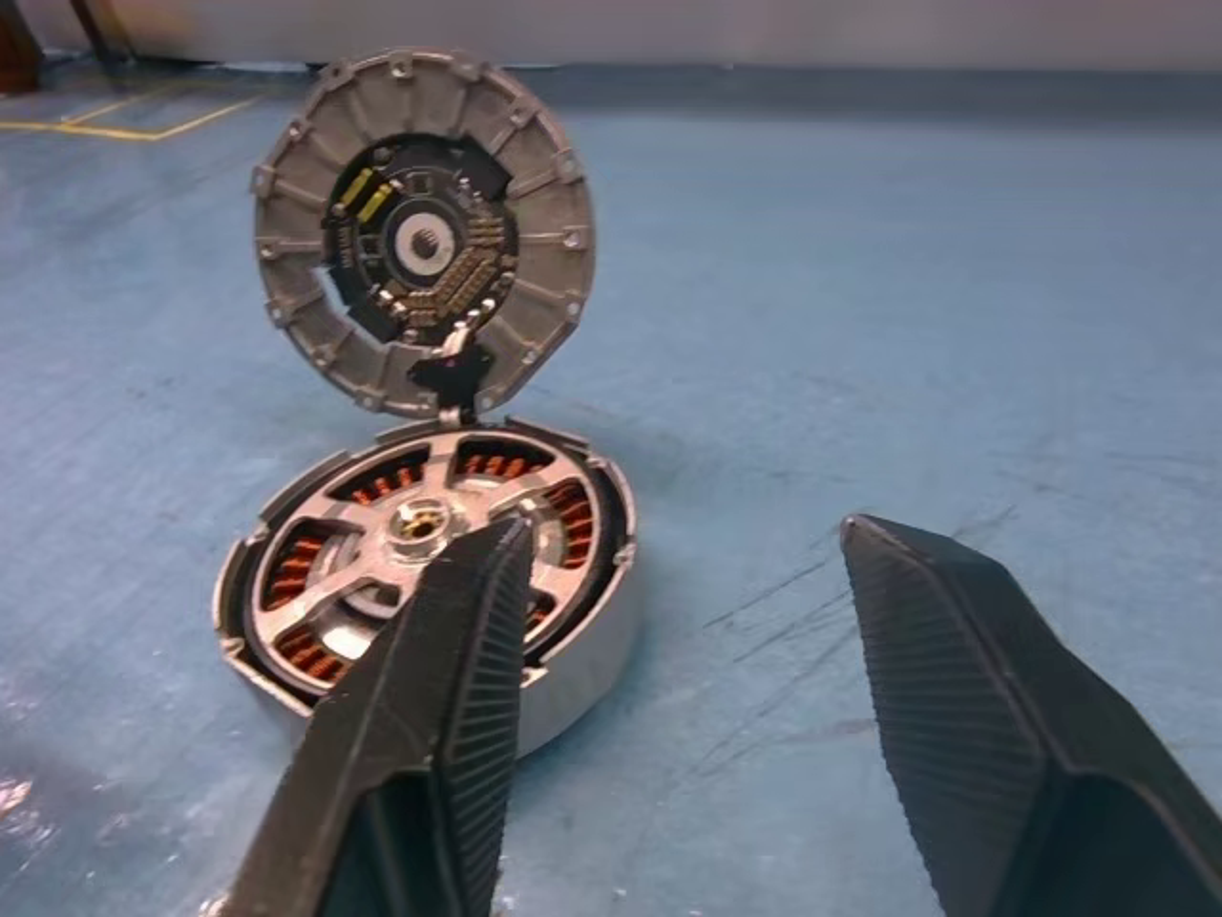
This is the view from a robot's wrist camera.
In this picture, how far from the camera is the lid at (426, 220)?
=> 203 mm.
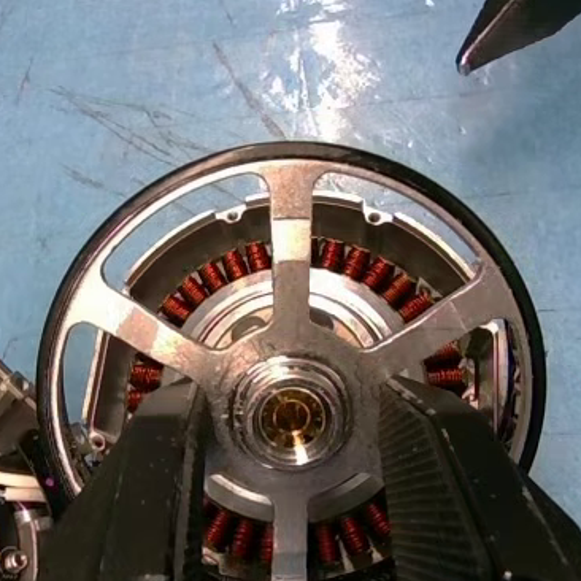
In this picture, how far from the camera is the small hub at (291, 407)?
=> 101 mm.
